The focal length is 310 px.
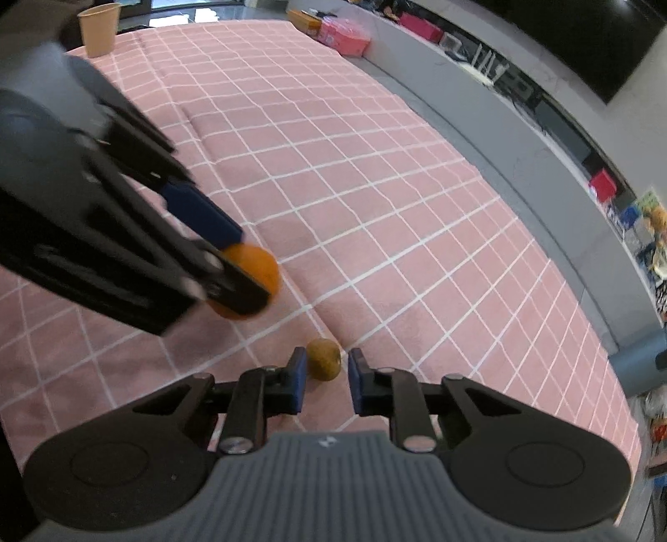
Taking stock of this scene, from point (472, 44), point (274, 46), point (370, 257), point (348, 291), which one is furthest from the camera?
point (472, 44)

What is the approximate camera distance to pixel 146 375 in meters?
0.157

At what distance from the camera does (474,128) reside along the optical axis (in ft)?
4.375

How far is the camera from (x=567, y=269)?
118.0cm

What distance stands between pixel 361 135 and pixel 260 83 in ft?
0.507

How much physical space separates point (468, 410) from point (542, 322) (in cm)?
29.8

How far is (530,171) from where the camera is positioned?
120.4cm

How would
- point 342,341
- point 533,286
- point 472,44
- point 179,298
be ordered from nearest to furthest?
1. point 179,298
2. point 342,341
3. point 533,286
4. point 472,44

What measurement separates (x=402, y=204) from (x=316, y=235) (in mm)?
107

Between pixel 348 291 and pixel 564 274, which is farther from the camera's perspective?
pixel 564 274

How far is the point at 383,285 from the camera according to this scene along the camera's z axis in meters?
0.243

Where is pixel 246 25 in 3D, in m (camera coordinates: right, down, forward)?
(-0.170, -0.528, 0.463)

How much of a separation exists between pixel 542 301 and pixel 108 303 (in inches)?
15.58

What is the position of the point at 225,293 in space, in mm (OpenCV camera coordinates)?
(-42, 5, 121)

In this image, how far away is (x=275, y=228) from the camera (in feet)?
0.774

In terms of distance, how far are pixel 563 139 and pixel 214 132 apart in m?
1.744

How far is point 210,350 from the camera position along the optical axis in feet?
0.584

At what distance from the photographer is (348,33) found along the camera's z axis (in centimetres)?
140.6

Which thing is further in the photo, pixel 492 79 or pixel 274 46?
pixel 492 79

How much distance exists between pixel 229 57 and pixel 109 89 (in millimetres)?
359

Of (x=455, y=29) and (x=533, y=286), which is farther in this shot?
(x=455, y=29)

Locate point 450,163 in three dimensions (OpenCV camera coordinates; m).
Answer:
(0.163, -0.161, 0.380)

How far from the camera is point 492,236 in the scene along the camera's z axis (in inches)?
12.98
